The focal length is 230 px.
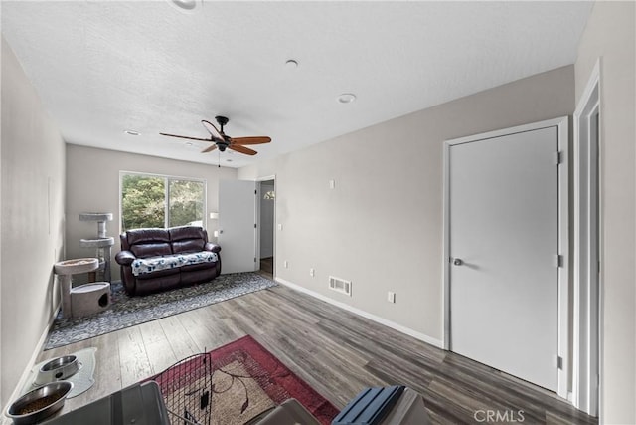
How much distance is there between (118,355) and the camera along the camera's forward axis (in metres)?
2.26

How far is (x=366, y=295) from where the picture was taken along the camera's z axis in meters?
3.09

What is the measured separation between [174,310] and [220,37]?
10.9 feet

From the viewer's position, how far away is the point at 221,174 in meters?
6.02

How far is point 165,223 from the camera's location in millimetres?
5203

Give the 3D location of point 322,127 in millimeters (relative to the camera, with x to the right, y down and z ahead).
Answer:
(61, -1144, 3146)

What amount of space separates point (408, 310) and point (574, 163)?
194 cm

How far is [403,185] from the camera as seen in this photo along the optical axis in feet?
8.86

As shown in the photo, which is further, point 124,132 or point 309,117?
point 124,132

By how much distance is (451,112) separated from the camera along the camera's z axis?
7.70 feet

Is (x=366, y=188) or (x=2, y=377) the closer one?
(x=2, y=377)

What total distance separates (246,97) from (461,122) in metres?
2.14

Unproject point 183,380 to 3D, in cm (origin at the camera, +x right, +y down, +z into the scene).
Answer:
(-112, 140, 194)

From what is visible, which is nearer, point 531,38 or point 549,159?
point 531,38

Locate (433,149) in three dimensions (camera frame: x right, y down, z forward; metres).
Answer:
(1.23, -0.66, 2.46)

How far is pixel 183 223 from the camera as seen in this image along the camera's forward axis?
5.50 m

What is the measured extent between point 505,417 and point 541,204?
1.58 metres

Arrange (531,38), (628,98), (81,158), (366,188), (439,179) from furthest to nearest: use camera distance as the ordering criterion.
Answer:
(81,158) → (366,188) → (439,179) → (531,38) → (628,98)

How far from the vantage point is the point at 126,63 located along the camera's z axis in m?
1.80

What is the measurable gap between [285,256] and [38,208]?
3.18m

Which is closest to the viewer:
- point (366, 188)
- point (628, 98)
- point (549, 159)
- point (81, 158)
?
point (628, 98)

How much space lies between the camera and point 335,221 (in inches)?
138

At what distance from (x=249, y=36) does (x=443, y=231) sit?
235 centimetres
